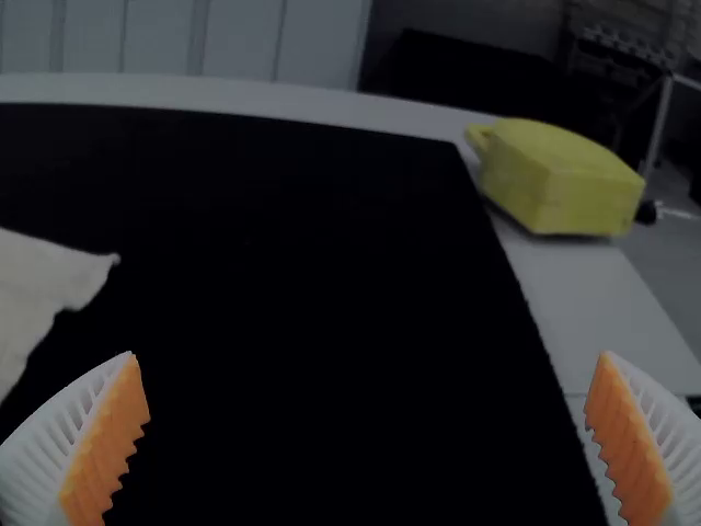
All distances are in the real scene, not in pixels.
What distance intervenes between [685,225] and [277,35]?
260.6 centimetres

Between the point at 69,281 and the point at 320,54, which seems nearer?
the point at 69,281

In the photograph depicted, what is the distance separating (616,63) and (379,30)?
63.59 inches

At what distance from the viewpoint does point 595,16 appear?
3.525 meters

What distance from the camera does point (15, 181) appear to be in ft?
1.868

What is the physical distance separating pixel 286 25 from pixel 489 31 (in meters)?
1.400

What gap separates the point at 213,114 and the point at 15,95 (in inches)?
16.09

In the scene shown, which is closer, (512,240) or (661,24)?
(512,240)

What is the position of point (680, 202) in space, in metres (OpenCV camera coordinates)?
(2.033, -0.455, 3.291)

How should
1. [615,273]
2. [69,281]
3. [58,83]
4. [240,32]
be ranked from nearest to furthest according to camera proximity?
[69,281] → [615,273] → [58,83] → [240,32]

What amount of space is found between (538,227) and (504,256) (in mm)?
91

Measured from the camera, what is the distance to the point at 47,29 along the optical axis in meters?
3.119

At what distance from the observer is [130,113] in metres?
0.792

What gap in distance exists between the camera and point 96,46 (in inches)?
127.26

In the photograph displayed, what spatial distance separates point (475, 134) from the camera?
78.6cm

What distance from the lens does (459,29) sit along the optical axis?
3710 millimetres

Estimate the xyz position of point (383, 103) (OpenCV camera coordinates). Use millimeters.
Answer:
(45, -304, 1046)

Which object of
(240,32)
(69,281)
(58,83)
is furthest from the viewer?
(240,32)

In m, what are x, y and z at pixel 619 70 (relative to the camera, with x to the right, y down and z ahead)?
(1.757, -1.371, 3.510)

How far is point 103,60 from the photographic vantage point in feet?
10.808

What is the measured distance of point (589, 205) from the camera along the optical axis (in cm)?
65.2

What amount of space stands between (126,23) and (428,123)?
2959mm

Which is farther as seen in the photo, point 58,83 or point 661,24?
point 661,24
